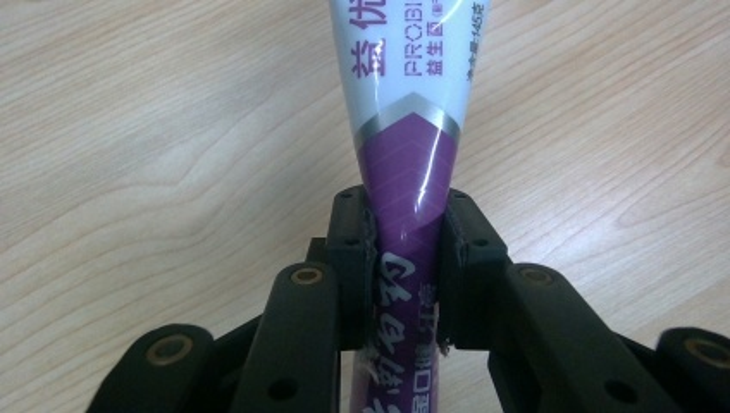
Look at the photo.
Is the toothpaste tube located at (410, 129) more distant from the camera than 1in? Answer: Yes.
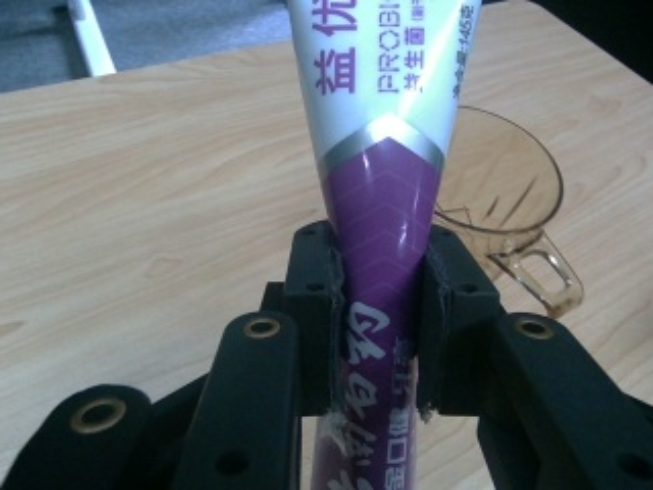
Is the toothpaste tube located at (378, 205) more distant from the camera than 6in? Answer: No.
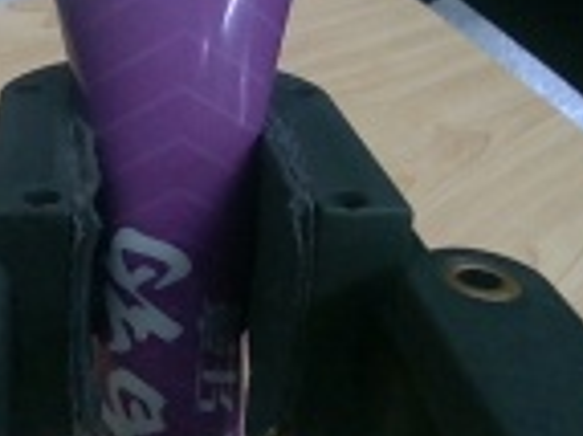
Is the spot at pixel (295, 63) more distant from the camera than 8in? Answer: Yes.
